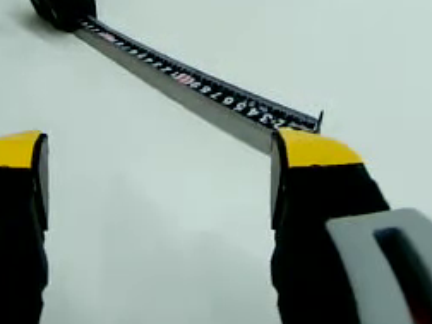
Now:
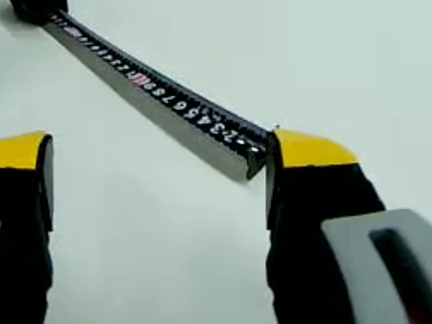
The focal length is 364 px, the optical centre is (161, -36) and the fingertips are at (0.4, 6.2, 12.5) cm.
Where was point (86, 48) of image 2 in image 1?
[124, 53]
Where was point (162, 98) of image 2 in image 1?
[209, 95]
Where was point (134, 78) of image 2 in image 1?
[179, 78]
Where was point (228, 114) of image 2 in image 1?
[275, 105]
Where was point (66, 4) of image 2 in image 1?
[94, 10]
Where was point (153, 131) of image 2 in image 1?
[193, 128]
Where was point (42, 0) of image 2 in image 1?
[71, 7]
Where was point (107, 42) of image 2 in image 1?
[144, 45]
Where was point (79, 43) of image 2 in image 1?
[116, 48]
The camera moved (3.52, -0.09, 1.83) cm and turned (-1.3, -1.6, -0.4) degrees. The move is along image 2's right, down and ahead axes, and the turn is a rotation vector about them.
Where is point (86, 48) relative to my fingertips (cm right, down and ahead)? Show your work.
Same point in image 1: (124, 53)
Lens distortion: small
With the camera's turn undone = (124, 53) rotated by (1.3, 1.6, 0.4) degrees = (134, 44)
Parallax in x = 134 - 86 = 48 px
Pixels from centre = 134 - 161 = -27 px
Depth = (focal length · move right - pixels from centre · move ahead) / parallax = (364 · 3.52 - (-27) · 1.83) / 48 = (1281.28 - (-49.41)) / 48 = 1330.69 / 48 = 27.7 cm
Right of the camera ≈ -5.9 cm
Down from the camera ≈ 6.6 cm
Offset = (right, down, depth) - fingertips = (-5.9, 6.6, 27.7) - (0.4, 6.2, 12.5) = (-6.3, 0.4, 15.2) cm
Between the fingers? no
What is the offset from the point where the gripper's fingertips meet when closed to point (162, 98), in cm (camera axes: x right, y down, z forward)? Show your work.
Same point in image 1: (209, 95)
Lens distortion: small
With the camera's turn undone = (209, 95) rotated by (1.3, 1.6, 0.4) degrees = (218, 87)
Parallax in x = 218 - 162 = 56 px
Pixels from centre = 218 - 161 = 57 px
Depth = (focal length · move right - pixels from centre · move ahead) / parallax = (364 · 3.52 - 57 · 1.83) / 56 = (1281.28 - 104.31) / 56 = 1176.97 / 56 = 21.0 cm
Right of the camera ≈ 0.0 cm
Down from the camera ≈ 8.2 cm
Offset = (right, down, depth) - fingertips = (0.0, 8.2, 21.0) - (0.4, 6.2, 12.5) = (-0.4, 2.0, 8.5) cm
Between the fingers? no
